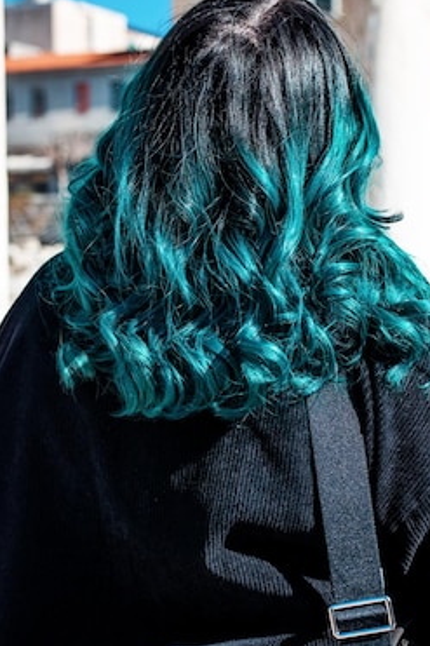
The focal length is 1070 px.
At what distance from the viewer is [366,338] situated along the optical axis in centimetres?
153

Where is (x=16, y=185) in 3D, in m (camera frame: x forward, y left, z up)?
(54.87, 10.17, 7.06)

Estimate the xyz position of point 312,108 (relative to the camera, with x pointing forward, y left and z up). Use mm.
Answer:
(1543, -142, 312)

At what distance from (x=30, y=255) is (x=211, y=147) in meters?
22.6

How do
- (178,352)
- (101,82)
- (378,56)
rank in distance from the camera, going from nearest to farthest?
1. (178,352)
2. (378,56)
3. (101,82)

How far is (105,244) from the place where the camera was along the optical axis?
161cm

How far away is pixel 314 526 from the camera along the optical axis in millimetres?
1483

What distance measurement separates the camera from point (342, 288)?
150 cm

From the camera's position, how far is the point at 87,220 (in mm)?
1641

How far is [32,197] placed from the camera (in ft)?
148

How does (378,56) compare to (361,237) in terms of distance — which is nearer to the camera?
(361,237)

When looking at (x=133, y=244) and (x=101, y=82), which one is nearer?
(x=133, y=244)

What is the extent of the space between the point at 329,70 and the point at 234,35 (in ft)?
0.49

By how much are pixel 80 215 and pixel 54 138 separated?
197 feet

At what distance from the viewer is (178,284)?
149cm

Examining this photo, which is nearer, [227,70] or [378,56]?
[227,70]

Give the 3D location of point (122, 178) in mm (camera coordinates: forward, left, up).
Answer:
(1570, 136, 213)

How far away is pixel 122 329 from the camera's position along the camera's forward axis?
1513 mm

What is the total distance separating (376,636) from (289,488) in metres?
0.23

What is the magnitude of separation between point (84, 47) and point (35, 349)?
244 ft

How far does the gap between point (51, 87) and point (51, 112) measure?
4.56 feet

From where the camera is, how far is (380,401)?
1.52 meters

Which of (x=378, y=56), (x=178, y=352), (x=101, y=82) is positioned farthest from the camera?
(x=101, y=82)
